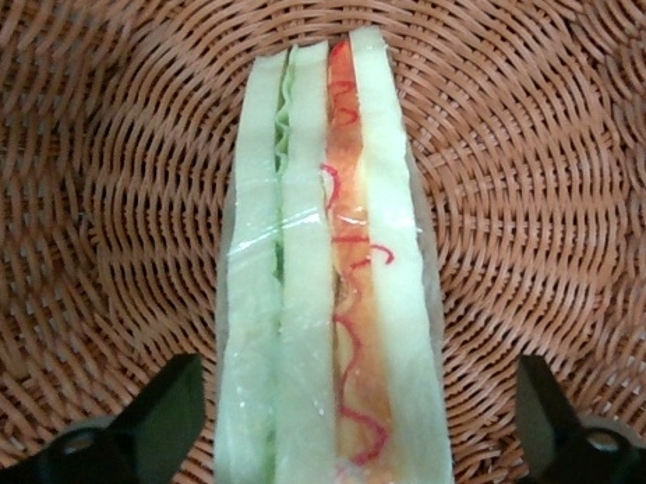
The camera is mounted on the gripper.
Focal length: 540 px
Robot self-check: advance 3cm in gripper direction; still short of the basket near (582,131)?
Yes
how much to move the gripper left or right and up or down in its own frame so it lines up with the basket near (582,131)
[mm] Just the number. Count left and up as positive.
-81, 68
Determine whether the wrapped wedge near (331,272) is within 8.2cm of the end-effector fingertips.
Yes
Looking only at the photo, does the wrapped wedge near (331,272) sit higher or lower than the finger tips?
Higher
